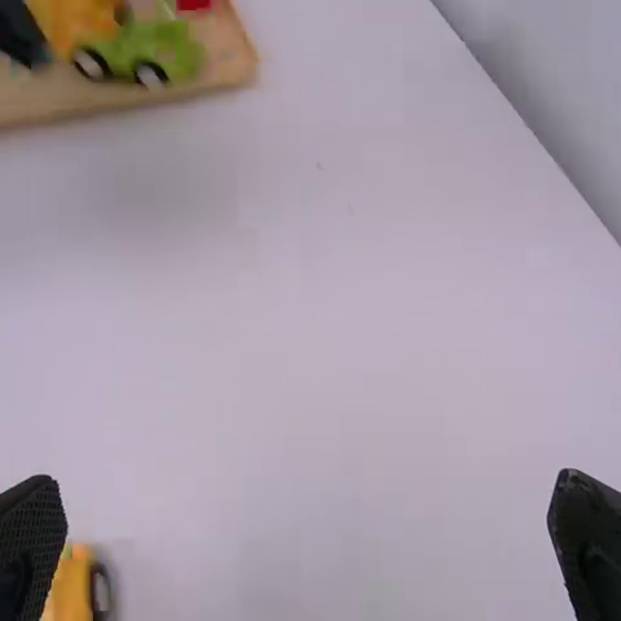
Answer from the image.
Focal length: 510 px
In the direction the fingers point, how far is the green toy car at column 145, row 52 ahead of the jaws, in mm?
approximately 353 mm

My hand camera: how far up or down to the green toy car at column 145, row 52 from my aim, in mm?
86 mm up

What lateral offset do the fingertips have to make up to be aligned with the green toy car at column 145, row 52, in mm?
119 mm left

